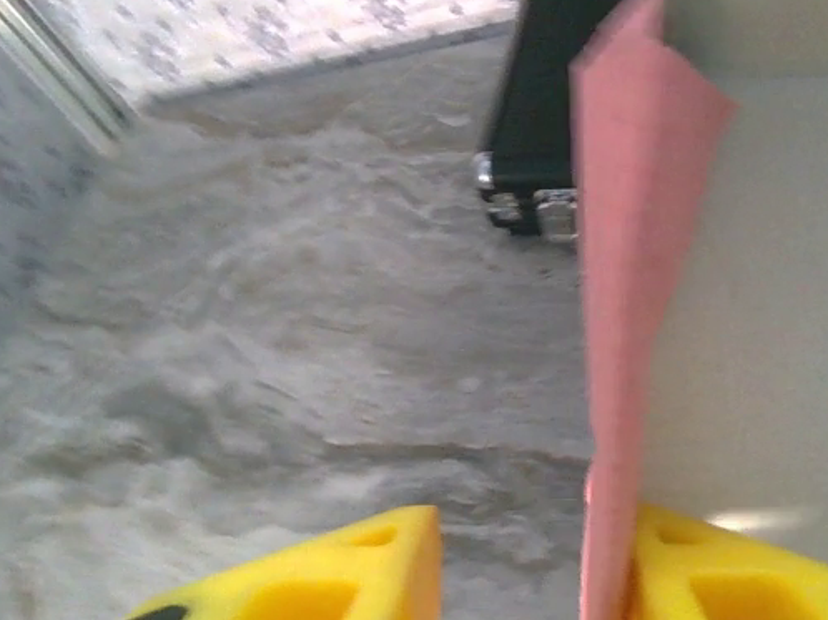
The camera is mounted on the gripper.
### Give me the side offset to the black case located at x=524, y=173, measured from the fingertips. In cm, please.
About 0.2 cm to the right.

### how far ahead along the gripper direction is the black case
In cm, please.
Something like 29.2 cm.

